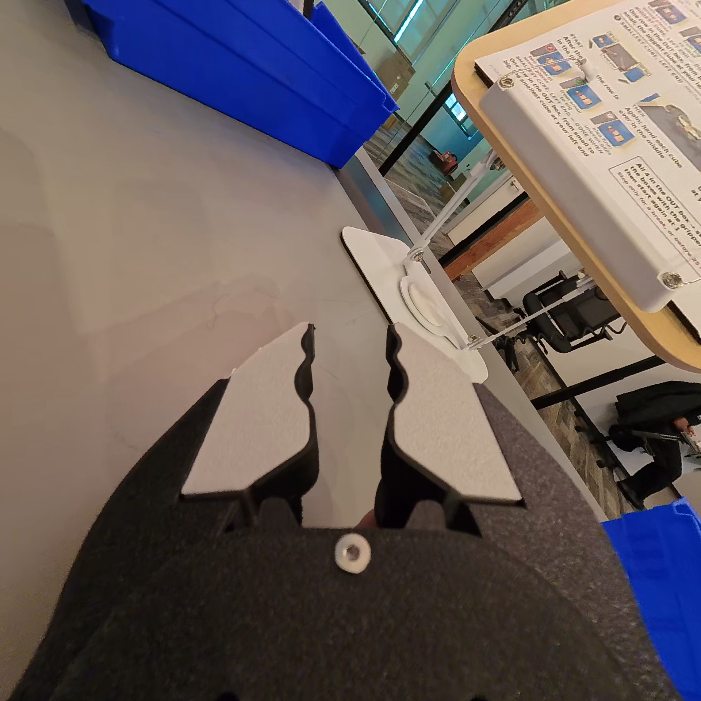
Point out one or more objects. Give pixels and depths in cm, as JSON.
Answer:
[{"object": "grey table", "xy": [152, 246], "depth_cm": 16.4}, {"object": "instruction board", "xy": [592, 152], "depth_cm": 23.4}]

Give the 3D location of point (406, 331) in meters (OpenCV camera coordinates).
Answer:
(0.023, -0.008, 0.119)

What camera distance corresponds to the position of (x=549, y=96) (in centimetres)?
24.8

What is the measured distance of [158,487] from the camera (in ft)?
0.20

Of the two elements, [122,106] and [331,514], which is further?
[122,106]

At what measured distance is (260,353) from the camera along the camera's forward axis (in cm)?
10.3

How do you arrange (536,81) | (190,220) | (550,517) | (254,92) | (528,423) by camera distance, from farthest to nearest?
(528,423)
(254,92)
(536,81)
(190,220)
(550,517)

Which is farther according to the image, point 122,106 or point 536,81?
point 536,81

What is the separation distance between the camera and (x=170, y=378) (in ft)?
0.45

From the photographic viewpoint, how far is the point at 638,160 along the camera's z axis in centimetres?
23.5

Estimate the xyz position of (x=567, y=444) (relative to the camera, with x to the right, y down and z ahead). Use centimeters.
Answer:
(211.1, 91.6, 286.5)

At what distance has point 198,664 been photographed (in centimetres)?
3.8

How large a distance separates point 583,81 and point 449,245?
3798 mm

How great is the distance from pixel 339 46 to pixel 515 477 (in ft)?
1.82

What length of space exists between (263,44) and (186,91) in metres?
0.08

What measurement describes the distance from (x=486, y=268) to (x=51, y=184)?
13.578 ft

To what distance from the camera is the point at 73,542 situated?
0.09 meters

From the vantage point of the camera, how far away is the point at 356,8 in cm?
411.5
